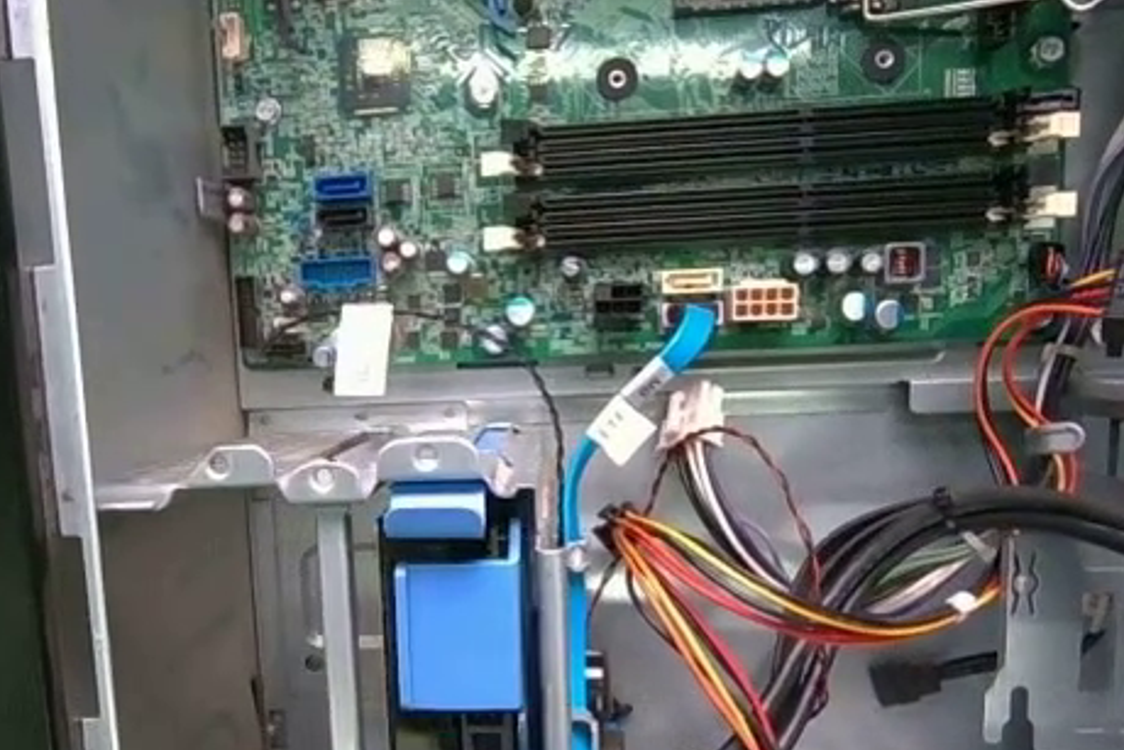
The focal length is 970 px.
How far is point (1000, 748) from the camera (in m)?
0.313
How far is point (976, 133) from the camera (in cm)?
26.8
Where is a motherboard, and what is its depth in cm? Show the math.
Pixel: (541, 123)
Edge pixels: (223, 129), (1058, 122)
Span in the image = √((1058 − 223)² + (129 − 122)²) = 835 px
Actual span ≈ 23.3 cm
Depth = focal length × actual span ÷ span in the image = 970 × 23.3 ÷ 835 = 27.1 cm
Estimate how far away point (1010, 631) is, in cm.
25.1
